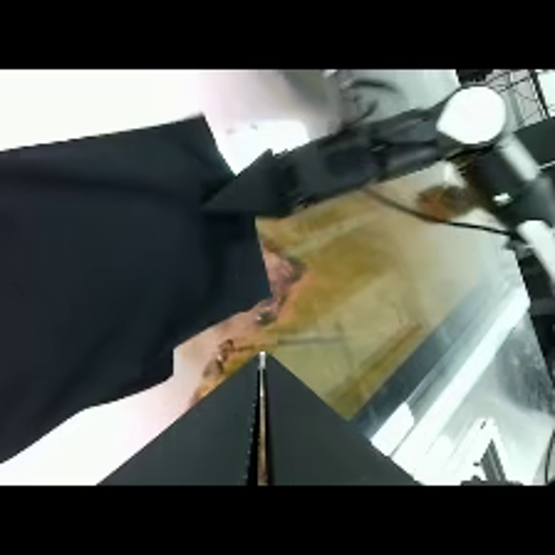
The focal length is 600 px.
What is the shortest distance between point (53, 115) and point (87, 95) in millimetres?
41

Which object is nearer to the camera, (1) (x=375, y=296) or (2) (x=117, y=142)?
(2) (x=117, y=142)

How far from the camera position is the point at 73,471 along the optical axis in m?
0.417

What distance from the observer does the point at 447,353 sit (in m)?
0.906

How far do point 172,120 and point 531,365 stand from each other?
910 mm

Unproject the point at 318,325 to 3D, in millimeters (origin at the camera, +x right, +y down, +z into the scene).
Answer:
(66, 43, 663)

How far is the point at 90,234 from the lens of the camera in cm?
44.9

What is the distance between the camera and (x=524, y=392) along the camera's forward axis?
1.094 m

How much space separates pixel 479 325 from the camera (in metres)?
1.002

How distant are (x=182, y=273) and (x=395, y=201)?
0.432m

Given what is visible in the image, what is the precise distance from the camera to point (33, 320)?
1.330ft

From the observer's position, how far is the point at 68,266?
16.95 inches

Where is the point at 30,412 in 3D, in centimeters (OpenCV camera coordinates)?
(-15.1, 8.4, 39.6)

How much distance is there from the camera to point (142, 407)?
1.535 feet

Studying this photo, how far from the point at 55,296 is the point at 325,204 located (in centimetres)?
38.2

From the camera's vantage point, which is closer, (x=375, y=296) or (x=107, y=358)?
(x=107, y=358)

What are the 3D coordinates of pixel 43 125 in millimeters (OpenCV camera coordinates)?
(-162, -122, 447)

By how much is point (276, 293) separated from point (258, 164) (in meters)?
0.147

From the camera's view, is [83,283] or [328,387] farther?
[328,387]

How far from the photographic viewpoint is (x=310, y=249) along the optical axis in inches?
26.50

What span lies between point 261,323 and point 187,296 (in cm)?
10.4
